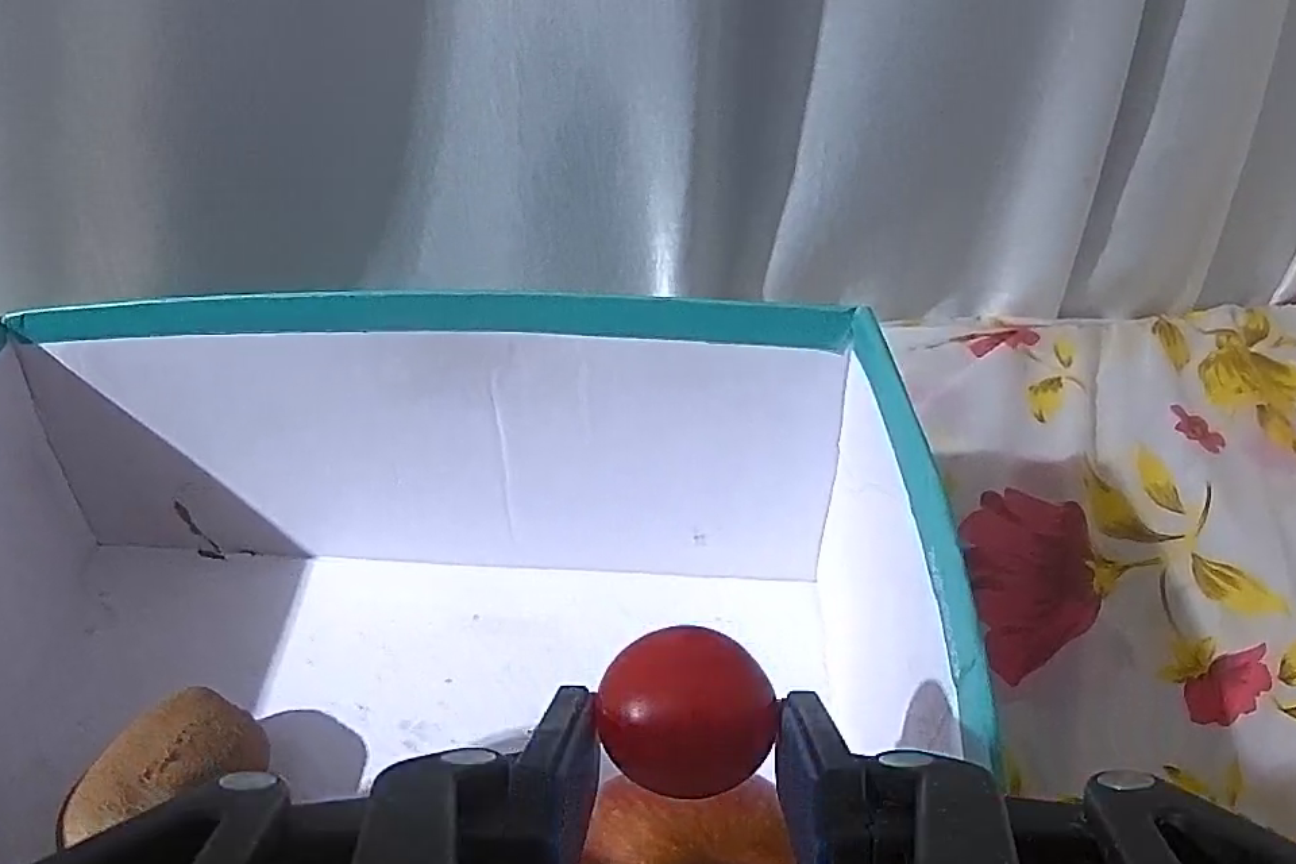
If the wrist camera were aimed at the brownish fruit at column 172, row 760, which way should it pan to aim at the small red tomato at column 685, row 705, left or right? Right
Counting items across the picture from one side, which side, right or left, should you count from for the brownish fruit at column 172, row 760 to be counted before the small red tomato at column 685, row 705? Left
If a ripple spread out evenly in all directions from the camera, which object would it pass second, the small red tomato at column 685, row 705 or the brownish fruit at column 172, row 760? The brownish fruit
